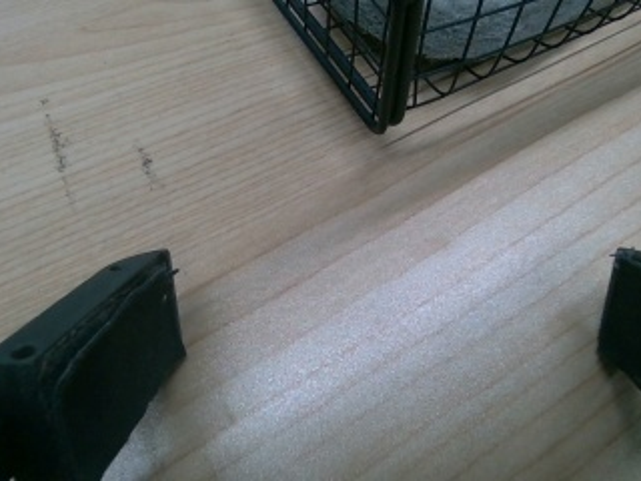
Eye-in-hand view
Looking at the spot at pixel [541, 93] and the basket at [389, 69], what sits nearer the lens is the basket at [389, 69].
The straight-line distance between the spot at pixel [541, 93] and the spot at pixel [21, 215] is 15 centimetres.
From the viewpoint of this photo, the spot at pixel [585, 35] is 14 centimetres away.
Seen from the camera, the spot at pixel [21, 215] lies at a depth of 12 centimetres.
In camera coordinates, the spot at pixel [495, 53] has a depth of 13 centimetres.
